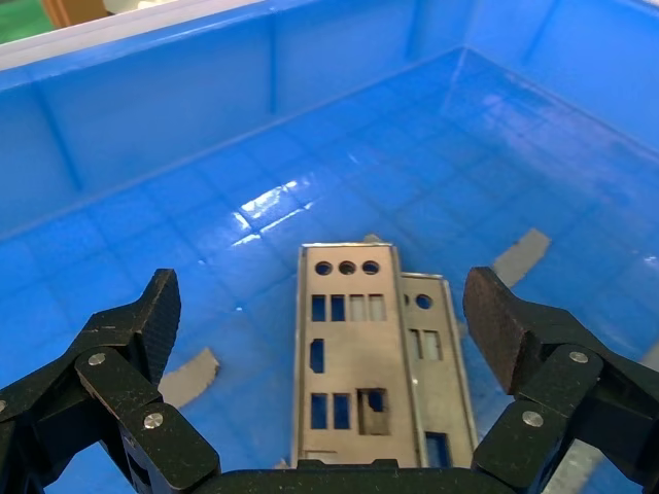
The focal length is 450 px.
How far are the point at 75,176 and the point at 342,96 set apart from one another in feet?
0.72

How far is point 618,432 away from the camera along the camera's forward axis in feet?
0.34

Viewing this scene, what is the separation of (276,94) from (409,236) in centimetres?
14.5

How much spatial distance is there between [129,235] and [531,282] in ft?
0.81

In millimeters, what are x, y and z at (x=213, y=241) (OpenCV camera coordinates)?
(-73, -4, 275)

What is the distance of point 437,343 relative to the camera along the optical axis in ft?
0.80

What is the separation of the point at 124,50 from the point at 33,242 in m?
0.13

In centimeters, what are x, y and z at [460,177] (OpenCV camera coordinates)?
(9.3, -5.0, 33.3)

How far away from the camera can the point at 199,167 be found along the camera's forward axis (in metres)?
0.31

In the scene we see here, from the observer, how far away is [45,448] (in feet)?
0.30

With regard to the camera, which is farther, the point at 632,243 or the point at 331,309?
the point at 632,243

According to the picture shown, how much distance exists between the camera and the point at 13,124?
223 millimetres

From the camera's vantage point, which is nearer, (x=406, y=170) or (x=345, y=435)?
(x=345, y=435)

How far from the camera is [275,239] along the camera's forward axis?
0.28 meters

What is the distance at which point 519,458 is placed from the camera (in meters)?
0.08

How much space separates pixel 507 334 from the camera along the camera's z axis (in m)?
0.14
